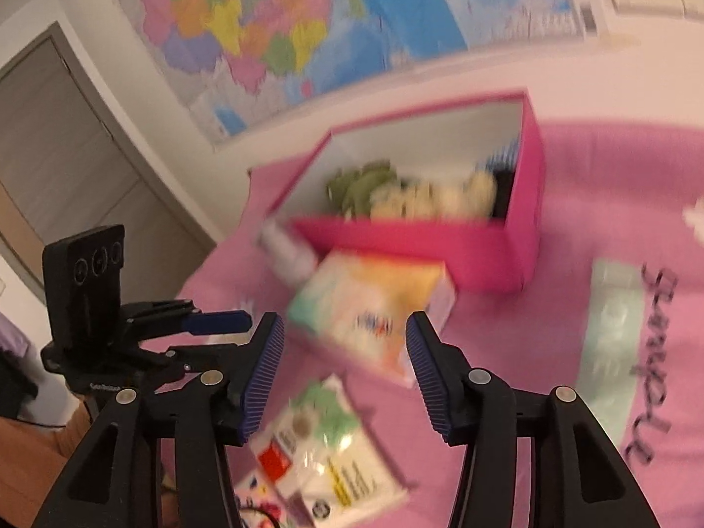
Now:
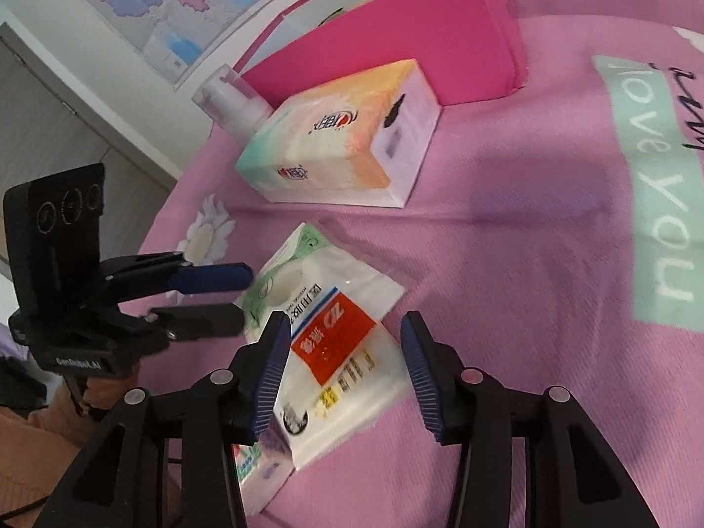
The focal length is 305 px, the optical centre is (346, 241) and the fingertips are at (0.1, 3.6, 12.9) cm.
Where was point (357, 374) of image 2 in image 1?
[364, 490]
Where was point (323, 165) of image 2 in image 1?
[360, 353]
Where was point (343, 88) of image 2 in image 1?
[384, 282]
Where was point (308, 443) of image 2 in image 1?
[328, 524]
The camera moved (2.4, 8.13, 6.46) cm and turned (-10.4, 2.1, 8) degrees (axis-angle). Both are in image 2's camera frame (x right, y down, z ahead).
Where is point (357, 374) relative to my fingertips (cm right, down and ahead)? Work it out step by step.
Match in image 1: (364, 490)
Lens distortion: too large to triangulate
Estimated depth ≈ 12.0 cm
Right of the camera ≈ 0.5 cm
Down from the camera ≈ 5.6 cm
Offset = (right, down, depth) - fingertips = (0.5, 5.6, 12.0) - (0.1, 3.6, 12.9) = (0.4, 2.0, -0.9) cm
If I closed now, would that point be between the fingertips? maybe
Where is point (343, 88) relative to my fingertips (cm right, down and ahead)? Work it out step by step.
Match in image 1: (384, 282)
Lens distortion: too large to triangulate
Estimated depth ≈ 17.3 cm
Right of the camera ≈ -0.1 cm
Down from the camera ≈ -9.5 cm
Offset = (right, down, depth) - fingertips = (-0.1, -9.5, 17.3) - (0.1, 3.6, 12.9) = (-0.2, -13.1, 4.4) cm
If I closed now, would that point be between the fingertips? no
